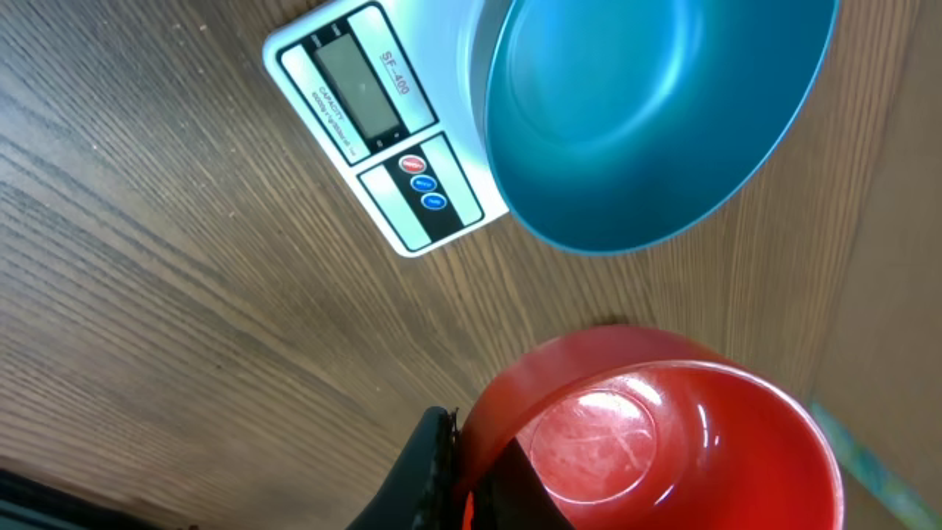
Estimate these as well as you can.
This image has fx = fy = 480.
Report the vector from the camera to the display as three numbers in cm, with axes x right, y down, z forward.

(-6.3, -9.9, 23.0)

